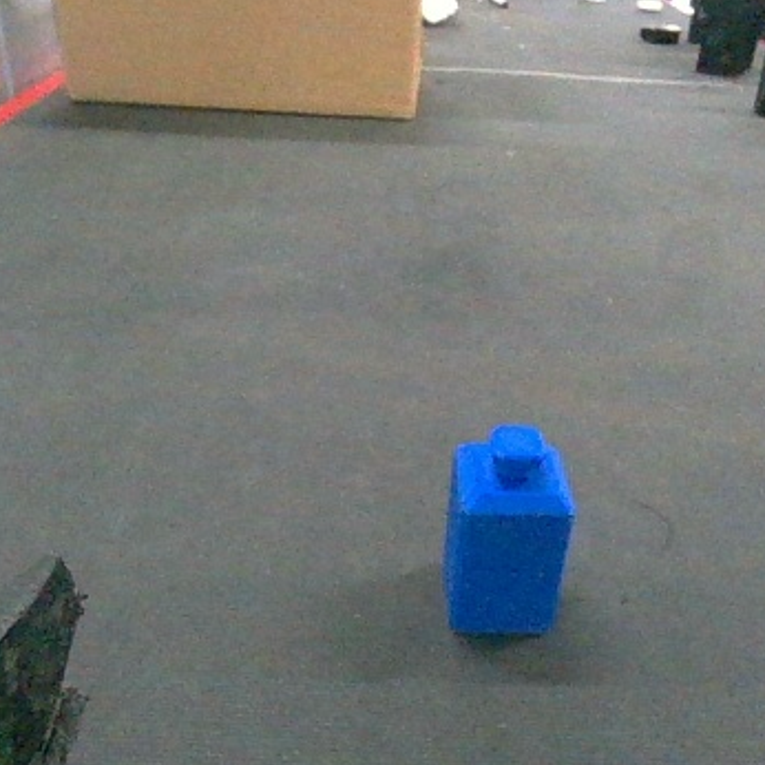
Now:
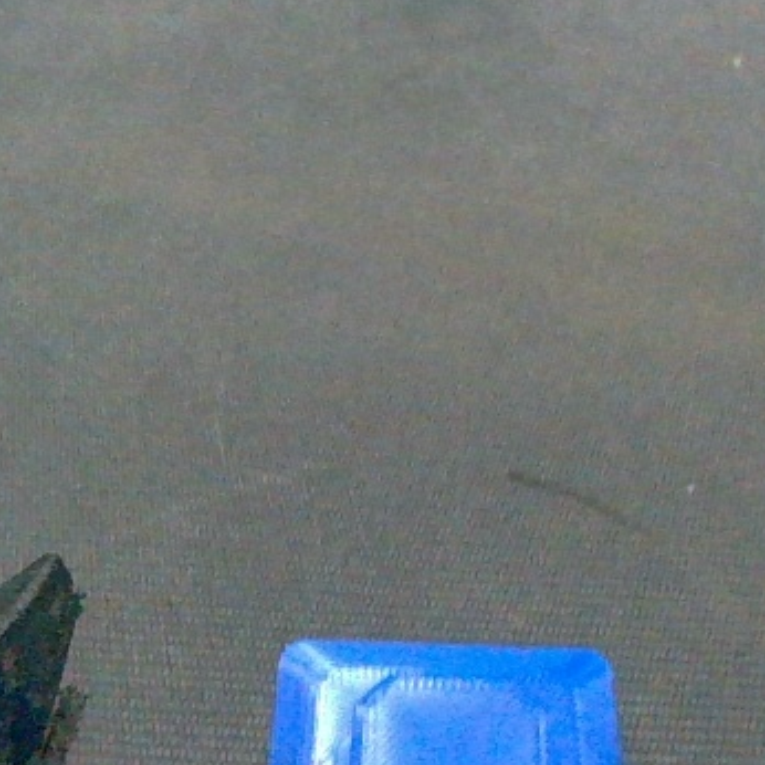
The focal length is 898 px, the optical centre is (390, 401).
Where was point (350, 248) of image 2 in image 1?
[420, 379]
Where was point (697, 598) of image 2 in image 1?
[597, 503]
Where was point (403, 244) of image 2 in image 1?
[446, 378]
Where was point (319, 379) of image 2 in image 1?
[417, 428]
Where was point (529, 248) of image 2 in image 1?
[509, 380]
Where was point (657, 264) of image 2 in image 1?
[573, 387]
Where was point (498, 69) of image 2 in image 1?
[482, 302]
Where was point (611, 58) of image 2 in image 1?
[543, 297]
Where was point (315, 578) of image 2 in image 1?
[431, 495]
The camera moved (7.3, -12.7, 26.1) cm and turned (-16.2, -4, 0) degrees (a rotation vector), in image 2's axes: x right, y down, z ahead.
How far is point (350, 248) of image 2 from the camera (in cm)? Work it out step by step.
Match in image 1: (420, 379)
Lens distortion: small
Without the rotation = (420, 379) rotated by (16.2, 4, 0) degrees = (486, 115)
Parallax in x = 486 - 350 = 136 px
Pixels from centre = 486 - 390 = 96 px
Depth = (focal length * move right - pixels from centre * move ahead) / parallax = (898 * 7.3 - 96 * 26.1) / 136 = (6555.4 - 2505.6) / 136 = 4049.8 / 136 = 29.8 cm
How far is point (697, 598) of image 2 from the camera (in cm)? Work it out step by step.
Match in image 1: (597, 503)
Lens distortion: small
Without the rotation = (597, 503) rotated by (16.2, 4, 0) degrees = (667, 247)
Parallax in y = 247 - 598 = -351 px
Pixels from centre = 247 - 401 = -154 px
Depth = (focal length * move down - pixels from centre * move ahead) / parallax = (898 * (-12.7) - (-154) * 26.1) / (-351) = (-11404.6 - (-4019.4)) / (-351) = -7385.2 / (-351) = 21.0 cm
